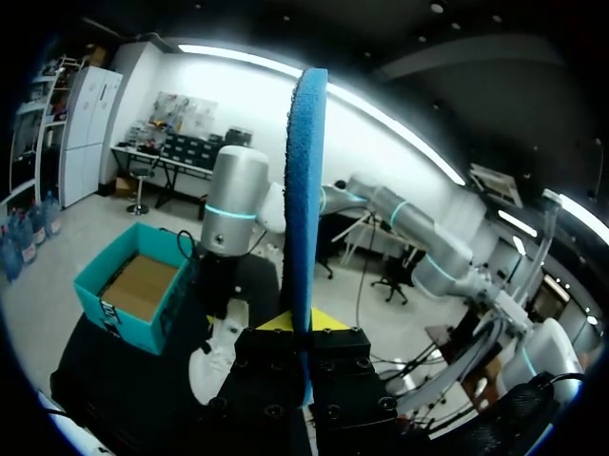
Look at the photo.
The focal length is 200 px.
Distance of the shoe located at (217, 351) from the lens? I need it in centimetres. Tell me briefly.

About 34 centimetres.

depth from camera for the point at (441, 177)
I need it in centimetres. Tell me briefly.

Approximately 361 centimetres.

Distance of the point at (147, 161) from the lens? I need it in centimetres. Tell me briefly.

Estimated at 247 centimetres.

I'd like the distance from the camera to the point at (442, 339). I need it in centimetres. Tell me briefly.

Roughly 93 centimetres.

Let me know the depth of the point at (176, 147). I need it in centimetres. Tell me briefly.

I'd say 222 centimetres.

